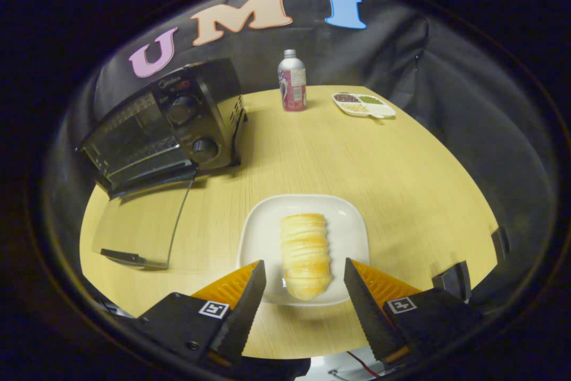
Which is the more distant of the bread roll @ (306, 254) and the ribbed panel @ (228, 286)?
[A] the ribbed panel
[B] the bread roll
Answer:
[B]
Edge to edge, how wide is the bread roll @ (306, 254)?
[A] 21cm
[B] 10cm
[C] 5cm
[D] 2cm
Answer:
[C]
Tell me the distance from the viewpoint to the small square marker @ (213, 308).
[A] 12cm
[B] 6cm
Answer:
[B]
